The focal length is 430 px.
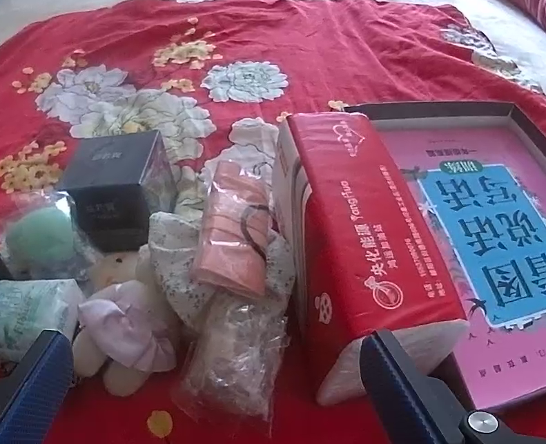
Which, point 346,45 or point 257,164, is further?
point 346,45

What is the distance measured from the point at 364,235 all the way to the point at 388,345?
0.125 m

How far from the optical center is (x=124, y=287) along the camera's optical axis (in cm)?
25.9

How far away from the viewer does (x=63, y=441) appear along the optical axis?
0.215 m

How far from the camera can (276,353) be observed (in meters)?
0.235

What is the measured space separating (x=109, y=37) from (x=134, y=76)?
13.6 cm

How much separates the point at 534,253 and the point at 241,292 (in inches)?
10.27

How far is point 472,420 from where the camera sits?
80 millimetres

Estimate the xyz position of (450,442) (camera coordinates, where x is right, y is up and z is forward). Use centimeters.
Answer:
(3.8, -4.5, 7.4)

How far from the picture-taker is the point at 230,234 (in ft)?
0.840

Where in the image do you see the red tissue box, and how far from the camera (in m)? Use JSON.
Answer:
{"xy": [346, 245], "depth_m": 0.226}

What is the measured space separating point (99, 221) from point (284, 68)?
1.082 ft

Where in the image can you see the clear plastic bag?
(228, 355)

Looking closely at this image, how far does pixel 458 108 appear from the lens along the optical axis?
429mm

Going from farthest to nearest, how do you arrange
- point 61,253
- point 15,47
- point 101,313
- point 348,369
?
point 15,47 > point 61,253 > point 101,313 > point 348,369

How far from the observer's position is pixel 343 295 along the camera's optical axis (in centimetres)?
20.7

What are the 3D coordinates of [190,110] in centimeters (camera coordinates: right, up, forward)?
(-9.1, 12.6, 46.2)

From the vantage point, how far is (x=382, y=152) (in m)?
0.282

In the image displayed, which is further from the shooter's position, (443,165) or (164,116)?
(164,116)
